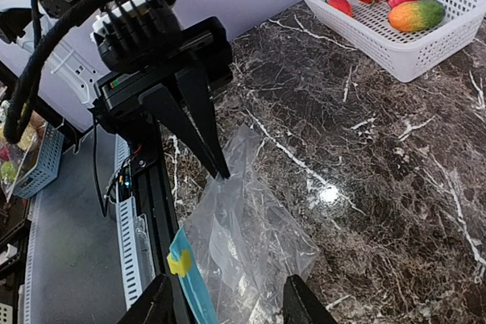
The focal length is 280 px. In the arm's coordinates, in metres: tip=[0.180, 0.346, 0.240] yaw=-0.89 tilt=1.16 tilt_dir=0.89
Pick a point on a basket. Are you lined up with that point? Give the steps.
Basket: at (407, 55)
Going straight down, the gripper lands at: (319, 312)
Offset right in the picture ≈ 0.188 m
Offset up in the picture ≈ 0.259 m
Picture right, in the arm's axes = (cos(yaw), sin(yaw)) = (cos(-0.89), sin(-0.89)) = (0.629, -0.777)
Picture up, in the arm's axes = (-sin(yaw), cos(yaw)) = (0.777, 0.629)
Move = offset right · picture right + offset up · picture up = 0.188 · (0.629, -0.777) + 0.259 · (0.777, 0.629) = (0.319, 0.017) m
New position = tip + move = (0.180, 0.346) + (0.319, 0.017) = (0.499, 0.363) m
Distance to move = √(0.319² + 0.017²) = 0.319 m
Lined up (within 0.02 m)? 0.319 ≥ 0.02, so no
